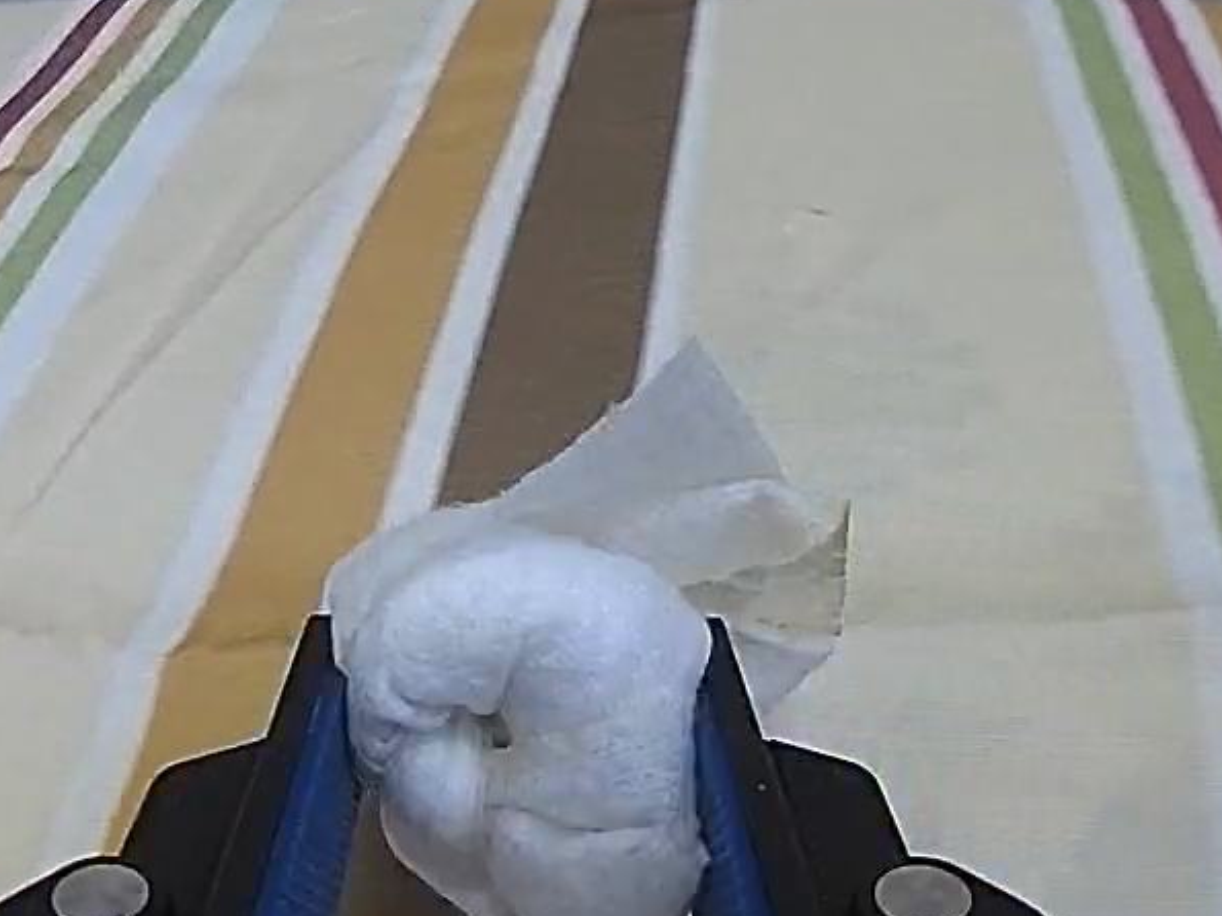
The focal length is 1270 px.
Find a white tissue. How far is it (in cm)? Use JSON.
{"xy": [520, 647], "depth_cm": 10.4}
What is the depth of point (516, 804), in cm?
10.5
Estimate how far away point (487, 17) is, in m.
0.331
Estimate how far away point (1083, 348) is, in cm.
21.0
